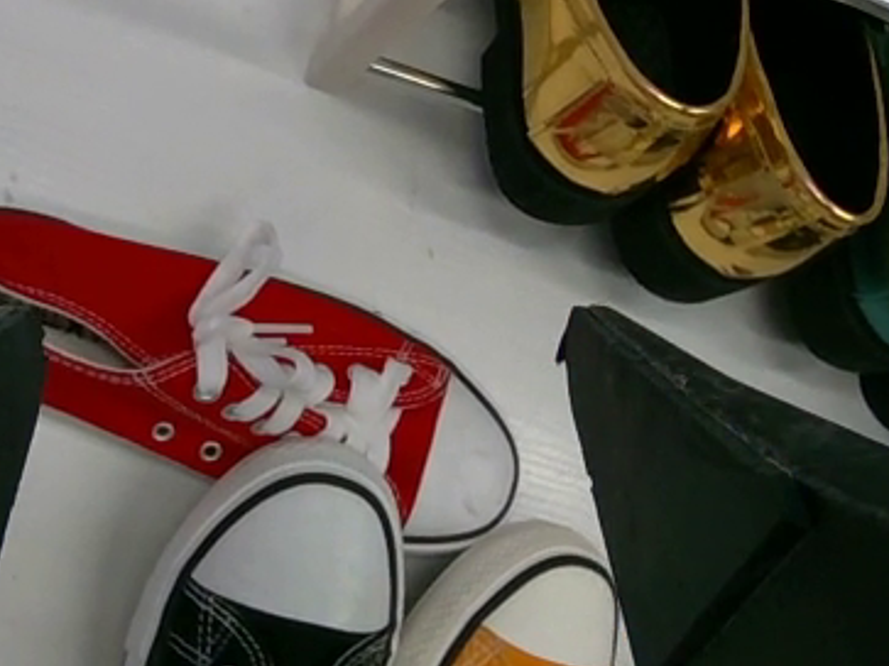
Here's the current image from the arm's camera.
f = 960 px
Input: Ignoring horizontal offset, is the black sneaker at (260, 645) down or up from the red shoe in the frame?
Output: Down.
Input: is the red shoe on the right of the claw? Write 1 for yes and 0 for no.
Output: 0
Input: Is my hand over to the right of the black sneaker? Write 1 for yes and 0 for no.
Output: 1
